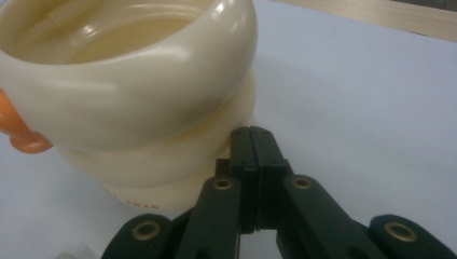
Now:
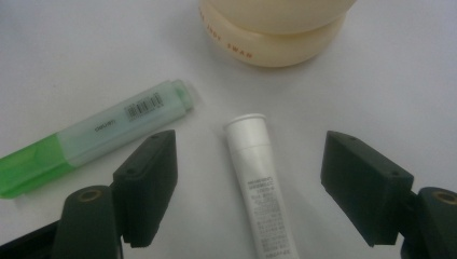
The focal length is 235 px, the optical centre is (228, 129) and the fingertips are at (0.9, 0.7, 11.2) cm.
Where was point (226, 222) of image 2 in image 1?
out of view
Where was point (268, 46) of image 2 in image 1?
[173, 192]
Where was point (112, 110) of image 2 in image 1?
out of view
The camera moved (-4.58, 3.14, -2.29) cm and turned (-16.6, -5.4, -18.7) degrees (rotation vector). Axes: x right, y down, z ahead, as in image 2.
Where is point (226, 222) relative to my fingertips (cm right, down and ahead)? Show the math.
Match in image 1: out of view, so can't triangulate
Estimated depth: about 13.6 cm
Right of the camera = (x - centre x) * depth / focal length = (226 - 228) * 13.6 / 235 = -0.1 cm
Down from the camera = (y - centre y) * depth / focal length = (222 - 129) * 13.6 / 235 = 5.4 cm
Offset = (right, down, depth) - fingertips = (-0.1, 5.4, 13.6) - (0.9, 0.7, 11.2) = (-1.0, 4.7, 2.4) cm
Between the fingers? no
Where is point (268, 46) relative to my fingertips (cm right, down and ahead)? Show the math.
Match in image 1: (173, 192)
Lens distortion: small
With the camera's turn undone = (173, 192) rotated by (16.6, 5.4, 18.7) degrees = (191, 107)
Parallax in x = 191 - 268 = -77 px
Pixels from centre = 191 - 228 = -37 px
Depth = (focal length * move right - pixels from centre * move ahead) / parallax = (235 * (-4.58) - (-37) * (-2.29)) / (-77) = (-1076.3 - 84.73) / (-77) = -1161.03 / (-77) = 15.1 cm
Right of the camera = (x - centre x) * depth / focal length = (268 - 228) * 15.1 / 235 = 2.6 cm
Down from the camera = (y - centre y) * depth / focal length = (46 - 129) * 15.1 / 235 = -5.3 cm
Offset = (right, down, depth) - fingertips = (2.6, -5.3, 15.1) - (0.9, 0.7, 11.2) = (1.7, -6.0, 3.9) cm
Between the fingers? no
